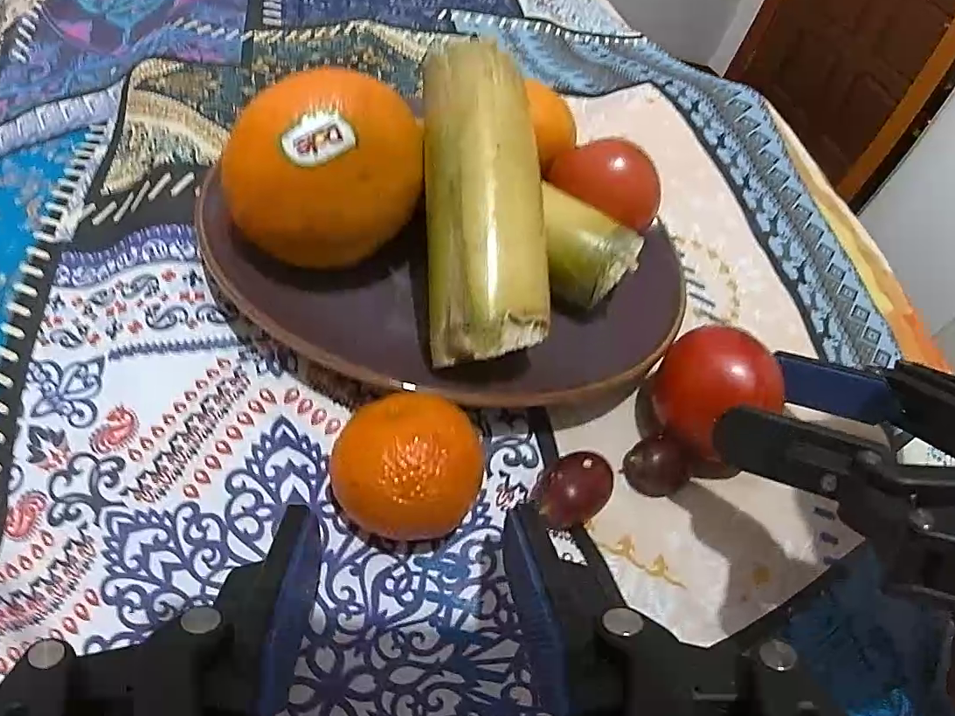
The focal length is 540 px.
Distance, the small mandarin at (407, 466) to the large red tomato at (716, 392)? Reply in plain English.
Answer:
Straight-line distance, the small mandarin to the large red tomato: 9.8 cm.
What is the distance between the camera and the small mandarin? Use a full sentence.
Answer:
The z-distance from the camera to the small mandarin is 11.9 cm.
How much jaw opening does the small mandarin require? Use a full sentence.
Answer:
Width-wise, the small mandarin comes in at 3.7 cm.
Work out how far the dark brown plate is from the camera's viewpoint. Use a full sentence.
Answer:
Along the camera's viewing axis, the dark brown plate is 15.7 cm out.
